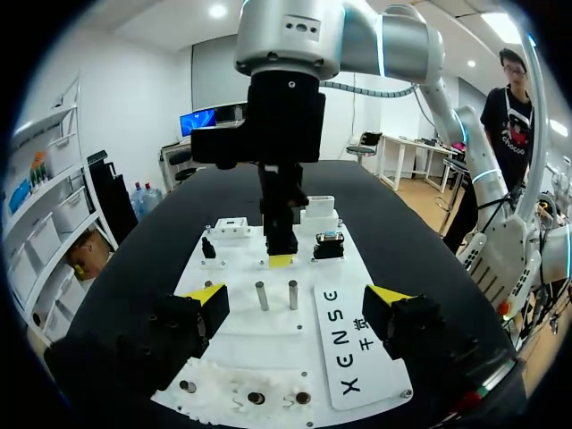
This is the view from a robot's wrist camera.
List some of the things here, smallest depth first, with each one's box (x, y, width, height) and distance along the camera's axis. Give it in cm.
metal peg: [256, 282, 13, 29], 16.1 cm
metal peg: [289, 280, 10, 30], 16.1 cm
white board: [175, 225, 236, 204], 16.7 cm
black connector: [202, 237, 14, 22], 23.1 cm
plastic water bottle: [130, 181, 15, 40], 140.3 cm
plastic water bottle: [142, 182, 21, 32], 146.5 cm
white desk: [376, 135, 78, 58], 196.7 cm
computer monitor: [180, 109, 36, 28], 238.2 cm

